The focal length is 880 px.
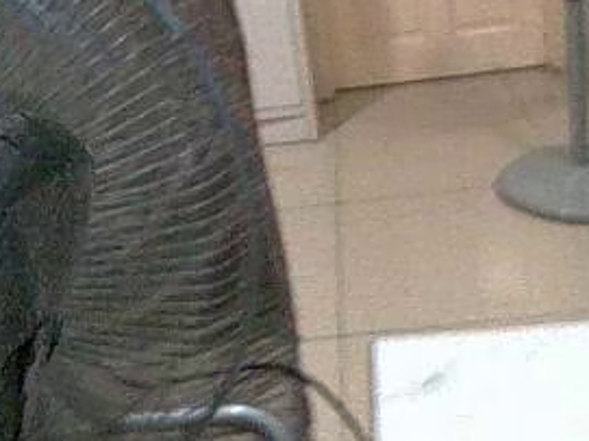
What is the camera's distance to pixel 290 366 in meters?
0.785

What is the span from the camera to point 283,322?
0.812 m

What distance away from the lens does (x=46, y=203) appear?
8.8 cm

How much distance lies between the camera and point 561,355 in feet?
1.045

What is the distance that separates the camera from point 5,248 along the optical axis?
7.9 cm

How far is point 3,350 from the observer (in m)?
0.077

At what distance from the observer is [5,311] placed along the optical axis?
0.079m

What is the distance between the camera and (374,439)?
1.003 ft

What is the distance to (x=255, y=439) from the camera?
655 millimetres
